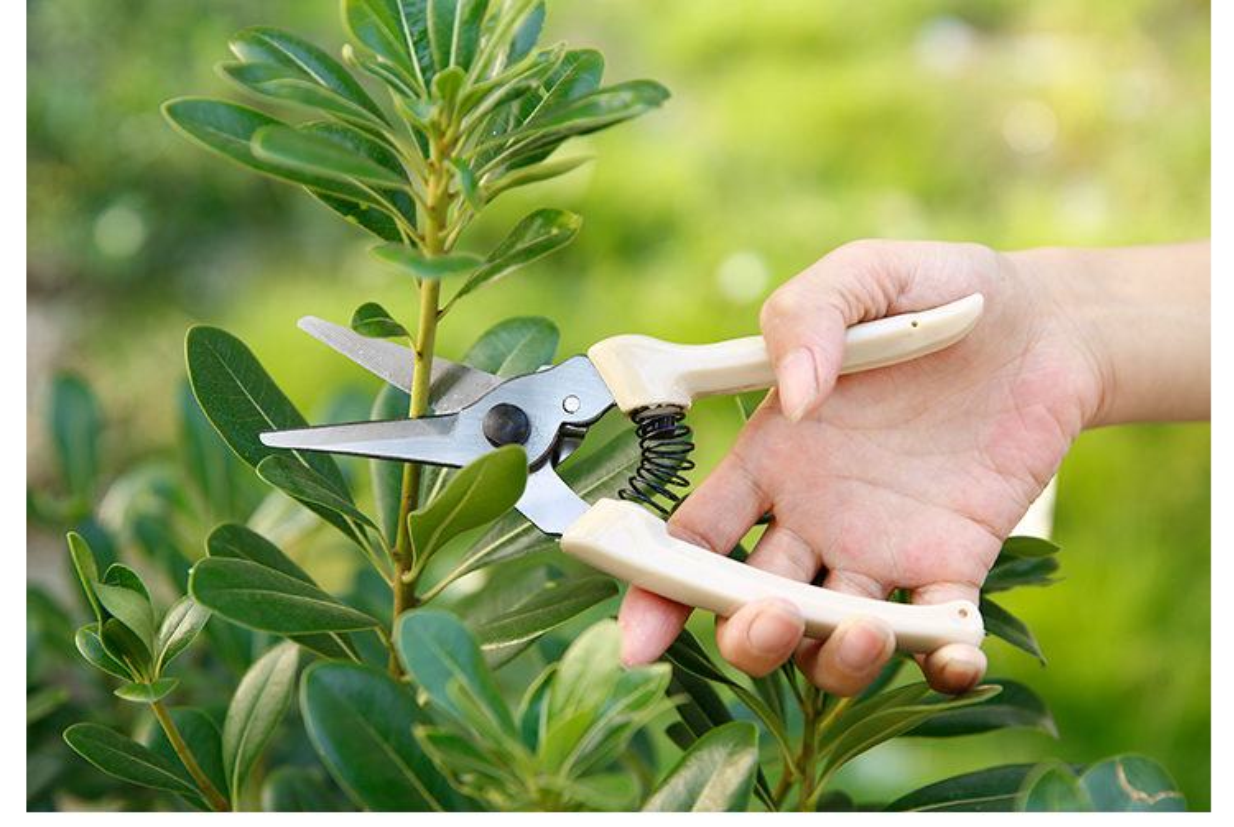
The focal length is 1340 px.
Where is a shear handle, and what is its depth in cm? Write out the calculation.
Location: (739, 582)
Opposite edges: (565, 533), (979, 642)
Apparent size = sqrt((979 - 565)^2 + (642 - 533)^2) = 428 px
True size ≈ 10.7 cm
Distance = focal length * true size / apparent size = 1340 * 10.7 / 428 = 33.5 cm
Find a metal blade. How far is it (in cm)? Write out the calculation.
Location: (387, 441)
Opposite edges: (262, 436), (491, 446)
Apparent size = sqrt((491 - 262)^2 + (446 - 436)^2) = 229 px
True size ≈ 5.7 cm
Distance = focal length * true size / apparent size = 1340 * 5.7 / 229 = 33.4 cm
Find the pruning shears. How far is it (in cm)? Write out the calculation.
Location: (662, 443)
Opposite edges: (267, 433), (978, 610)
Apparent size = sqrt((978 - 267)^2 + (610 - 433)^2) = 733 px
True size ≈ 19.3 cm
Distance = focal length * true size / apparent size = 1340 * 19.3 / 733 = 35.3 cm
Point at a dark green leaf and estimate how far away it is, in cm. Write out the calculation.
Location: (270, 599)
Opposite edges: (190, 577), (375, 625)
Apparent size = sqrt((375 - 190)^2 + (625 - 577)^2) = 191 px
True size ≈ 4.4 cm
Distance = focal length * true size / apparent size = 1340 * 4.4 / 191 = 30.9 cm
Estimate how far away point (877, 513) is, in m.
0.384
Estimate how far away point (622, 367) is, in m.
0.353
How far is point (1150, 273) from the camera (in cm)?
46.2
